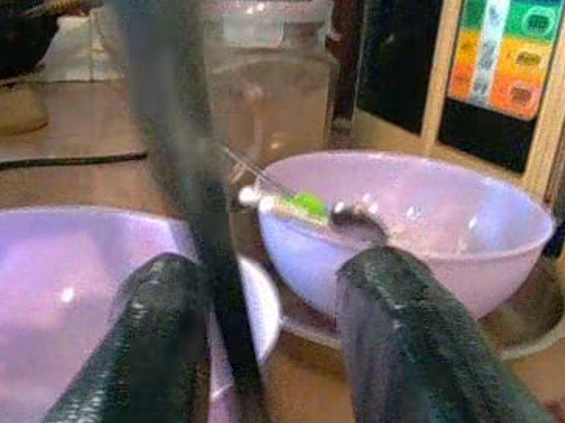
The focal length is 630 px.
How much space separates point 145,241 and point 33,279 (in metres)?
0.047

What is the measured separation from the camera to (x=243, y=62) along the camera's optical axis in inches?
15.41

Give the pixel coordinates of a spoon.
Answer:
(346, 215)

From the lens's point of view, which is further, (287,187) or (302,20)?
(302,20)

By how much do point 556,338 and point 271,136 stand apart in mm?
218

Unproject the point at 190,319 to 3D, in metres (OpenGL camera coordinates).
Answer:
(-0.012, -0.014, -0.078)

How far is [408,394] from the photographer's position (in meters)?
0.069

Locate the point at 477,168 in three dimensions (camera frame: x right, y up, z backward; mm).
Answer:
(113, 25, -377)

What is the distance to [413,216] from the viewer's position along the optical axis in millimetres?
351

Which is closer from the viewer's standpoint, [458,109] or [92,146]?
[458,109]

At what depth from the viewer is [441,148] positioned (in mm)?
401

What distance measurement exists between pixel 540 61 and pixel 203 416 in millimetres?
310

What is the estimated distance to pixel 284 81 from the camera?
40.6 cm

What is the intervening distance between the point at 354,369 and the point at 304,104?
0.339 metres

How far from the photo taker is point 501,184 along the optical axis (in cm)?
34.0

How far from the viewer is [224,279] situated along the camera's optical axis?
3.15 inches

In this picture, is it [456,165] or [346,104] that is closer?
[456,165]

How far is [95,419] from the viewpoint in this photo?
60 mm
